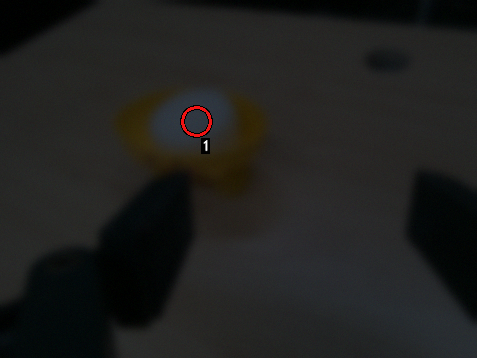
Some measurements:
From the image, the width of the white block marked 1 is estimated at 6.3 cm.
